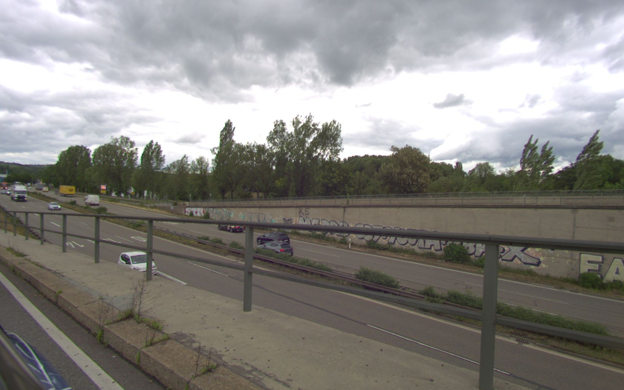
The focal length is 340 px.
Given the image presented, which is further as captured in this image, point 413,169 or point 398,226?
point 413,169

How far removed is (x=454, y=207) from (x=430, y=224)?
113 inches

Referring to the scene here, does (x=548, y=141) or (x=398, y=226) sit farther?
(x=548, y=141)

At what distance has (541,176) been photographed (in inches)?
1469

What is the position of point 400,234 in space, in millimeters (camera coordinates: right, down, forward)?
(9436, 4093, 36226)

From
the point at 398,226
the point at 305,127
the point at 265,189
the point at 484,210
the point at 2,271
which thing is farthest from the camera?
the point at 265,189

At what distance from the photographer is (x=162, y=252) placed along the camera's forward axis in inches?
1276

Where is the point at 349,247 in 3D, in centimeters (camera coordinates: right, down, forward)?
(430, 585, 3896)

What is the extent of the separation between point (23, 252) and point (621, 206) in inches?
1347

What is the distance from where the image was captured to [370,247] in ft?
125

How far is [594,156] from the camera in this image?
3438cm

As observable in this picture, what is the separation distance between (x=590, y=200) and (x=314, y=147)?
4159 cm

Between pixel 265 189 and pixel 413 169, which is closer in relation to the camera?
pixel 413 169

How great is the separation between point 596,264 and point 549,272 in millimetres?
3067

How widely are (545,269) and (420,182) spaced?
18532 millimetres

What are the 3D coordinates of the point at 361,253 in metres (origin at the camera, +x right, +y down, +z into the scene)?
(5.31, 6.09, 36.19)

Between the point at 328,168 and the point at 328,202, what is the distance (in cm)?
661

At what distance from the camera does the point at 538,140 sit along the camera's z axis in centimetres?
3838

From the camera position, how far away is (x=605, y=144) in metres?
34.4

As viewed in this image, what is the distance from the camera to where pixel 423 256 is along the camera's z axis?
113ft

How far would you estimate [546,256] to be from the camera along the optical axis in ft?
91.9

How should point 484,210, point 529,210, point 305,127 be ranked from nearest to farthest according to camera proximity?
point 529,210
point 484,210
point 305,127

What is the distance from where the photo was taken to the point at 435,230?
111 feet
